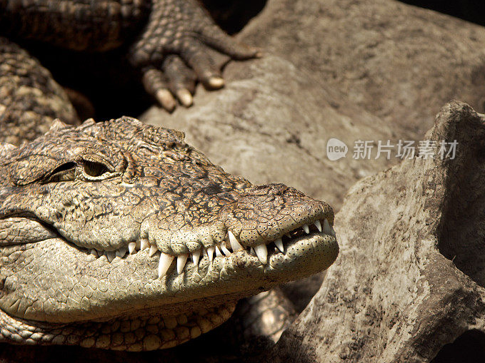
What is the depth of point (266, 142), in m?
6.52
